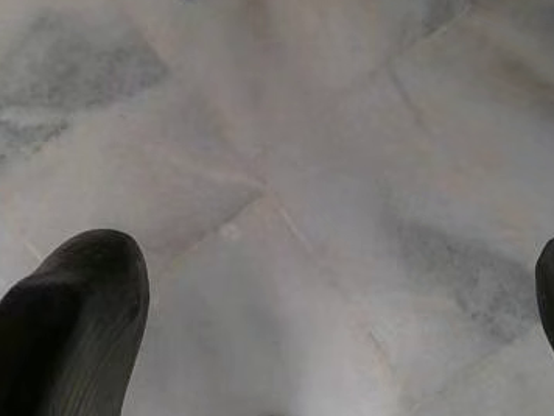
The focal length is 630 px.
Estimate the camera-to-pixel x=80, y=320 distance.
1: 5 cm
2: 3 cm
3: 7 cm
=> 3
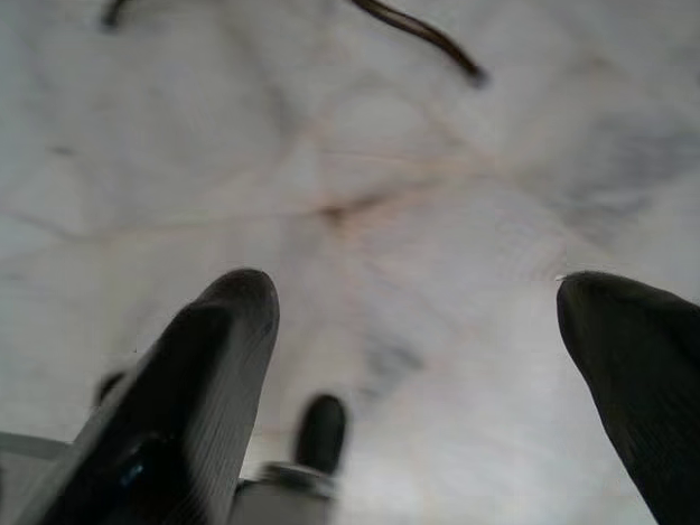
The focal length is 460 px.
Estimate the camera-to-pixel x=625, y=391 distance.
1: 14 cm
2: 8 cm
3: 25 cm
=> 2
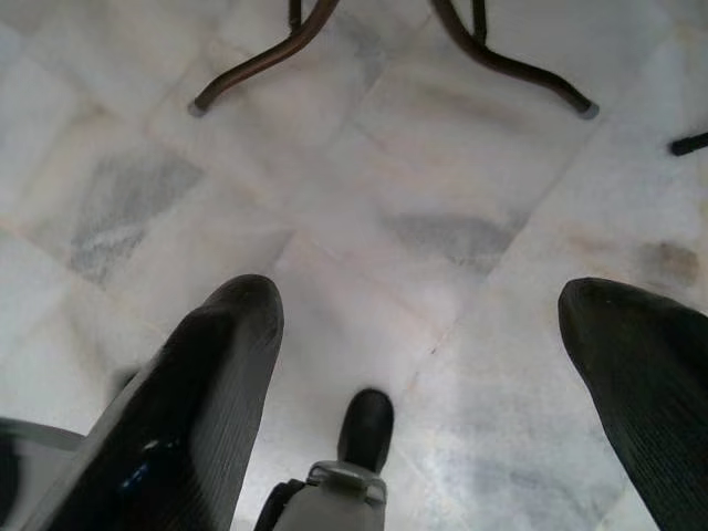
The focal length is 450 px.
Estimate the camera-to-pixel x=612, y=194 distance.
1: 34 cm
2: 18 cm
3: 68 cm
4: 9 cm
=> 3
